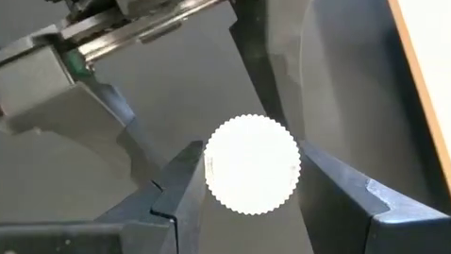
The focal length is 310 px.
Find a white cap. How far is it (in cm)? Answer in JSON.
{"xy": [251, 151], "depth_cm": 9.0}
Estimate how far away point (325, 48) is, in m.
0.306
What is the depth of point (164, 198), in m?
0.065
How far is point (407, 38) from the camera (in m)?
0.264
